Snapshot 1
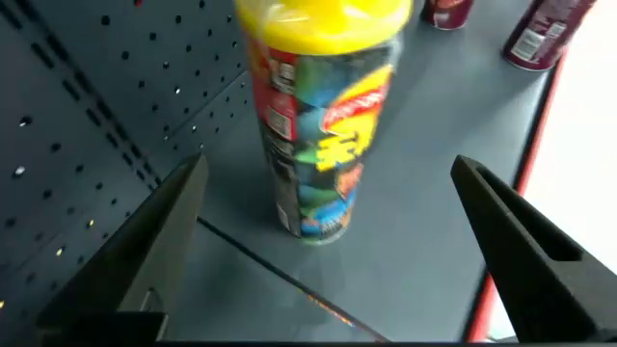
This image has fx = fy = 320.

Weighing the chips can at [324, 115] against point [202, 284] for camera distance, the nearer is the chips can at [324, 115].
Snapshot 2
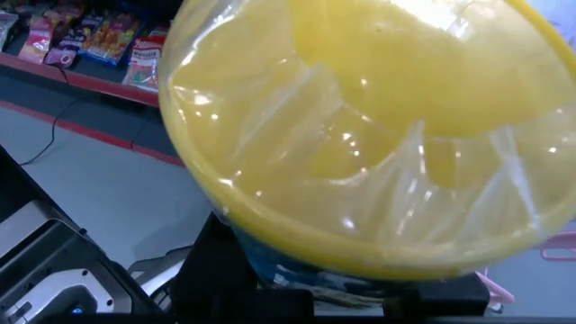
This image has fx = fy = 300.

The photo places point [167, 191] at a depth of 128.9 cm.
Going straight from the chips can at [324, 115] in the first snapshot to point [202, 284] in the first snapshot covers 19.6 cm.
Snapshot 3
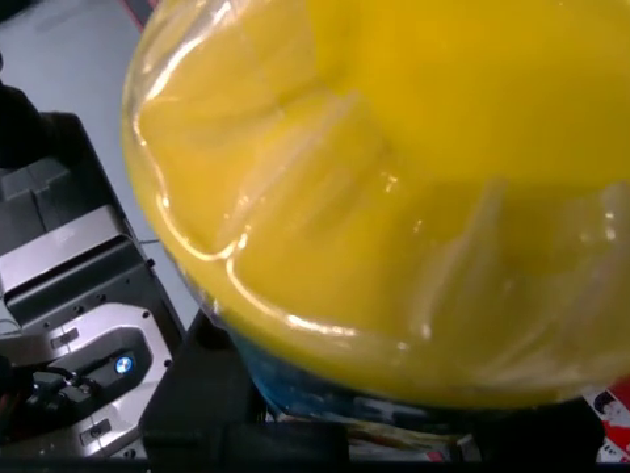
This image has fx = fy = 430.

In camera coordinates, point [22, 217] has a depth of 51.4 cm.
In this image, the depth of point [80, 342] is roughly 45.0 cm.
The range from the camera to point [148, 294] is 48.1 cm.
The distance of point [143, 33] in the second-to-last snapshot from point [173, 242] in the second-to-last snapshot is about 78.5 cm.
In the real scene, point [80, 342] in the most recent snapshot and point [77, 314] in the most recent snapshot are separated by 3.6 cm, point to point.
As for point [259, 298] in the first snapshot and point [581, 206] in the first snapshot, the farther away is point [581, 206] in the first snapshot.
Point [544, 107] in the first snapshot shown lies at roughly 37.9 cm from the camera.
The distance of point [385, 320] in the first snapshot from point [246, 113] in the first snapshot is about 26.4 cm.
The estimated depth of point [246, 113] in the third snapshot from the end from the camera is 37.8 cm.
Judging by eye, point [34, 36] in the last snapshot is 218.2 cm from the camera.
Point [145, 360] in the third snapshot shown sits 43.9 cm from the camera.
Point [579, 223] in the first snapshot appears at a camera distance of 30.4 cm.
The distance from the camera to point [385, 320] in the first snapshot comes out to 25.2 cm.
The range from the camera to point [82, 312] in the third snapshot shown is 47.2 cm.
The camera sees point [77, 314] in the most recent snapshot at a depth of 47.1 cm.
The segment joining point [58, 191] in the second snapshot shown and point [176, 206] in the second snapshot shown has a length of 59.7 cm.
